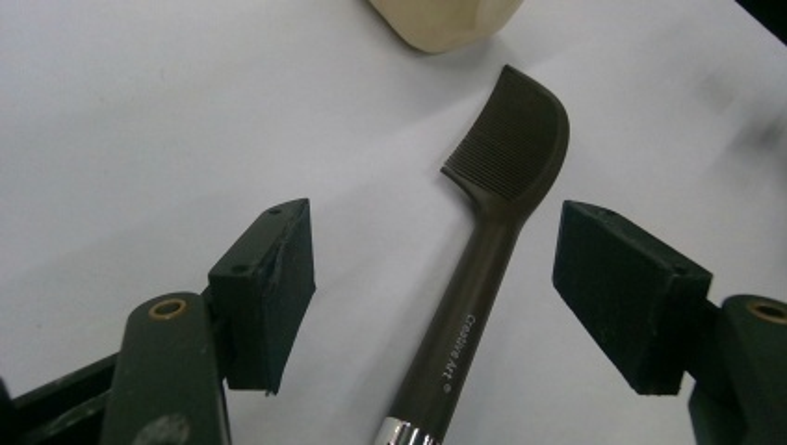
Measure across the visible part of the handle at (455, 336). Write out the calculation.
Physical size ~ 1.7 cm
Edge pixels: (429, 325), (475, 344)
Size in pixels = sqrt((475 - 429)**2 + (344 - 325)**2) = 50 px
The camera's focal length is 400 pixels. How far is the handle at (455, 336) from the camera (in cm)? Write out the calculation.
Distance = focal length * physical size / size in pixels = 400 * 1.7 / 50 = 13.6 cm
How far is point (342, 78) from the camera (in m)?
0.196
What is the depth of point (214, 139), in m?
0.159
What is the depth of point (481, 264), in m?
0.158
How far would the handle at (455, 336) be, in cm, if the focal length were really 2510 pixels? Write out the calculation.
Distance = focal length * physical size / size in pixels = 2510 * 1.7 / 50 = 85.3 cm
